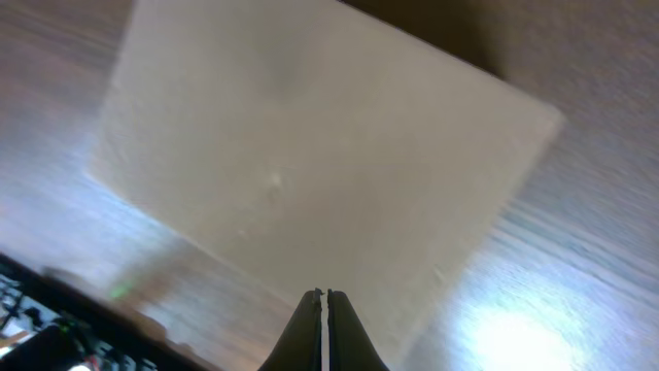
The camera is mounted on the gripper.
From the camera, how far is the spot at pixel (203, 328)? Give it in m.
0.386 m
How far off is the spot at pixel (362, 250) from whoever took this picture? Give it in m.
0.167 m
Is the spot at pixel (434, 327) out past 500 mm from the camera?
no
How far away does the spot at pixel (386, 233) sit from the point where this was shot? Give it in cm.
16.4 cm
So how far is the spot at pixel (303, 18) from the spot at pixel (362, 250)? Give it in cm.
11.3 cm
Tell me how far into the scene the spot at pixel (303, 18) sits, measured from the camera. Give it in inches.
5.8 in
